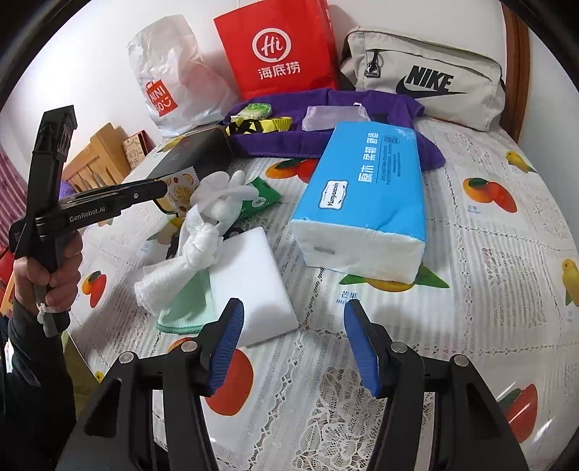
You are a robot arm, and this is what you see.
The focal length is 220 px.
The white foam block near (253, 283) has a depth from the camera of 14.3cm.
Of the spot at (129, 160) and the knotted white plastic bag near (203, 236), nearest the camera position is the knotted white plastic bag near (203, 236).
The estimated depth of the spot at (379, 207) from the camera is 13.0cm.
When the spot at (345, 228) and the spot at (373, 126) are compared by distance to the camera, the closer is the spot at (345, 228).
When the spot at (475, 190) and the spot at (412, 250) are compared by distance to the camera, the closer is the spot at (412, 250).
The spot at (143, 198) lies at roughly 17.9cm from the camera.
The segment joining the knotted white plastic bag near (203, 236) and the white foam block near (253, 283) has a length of 5.0cm.
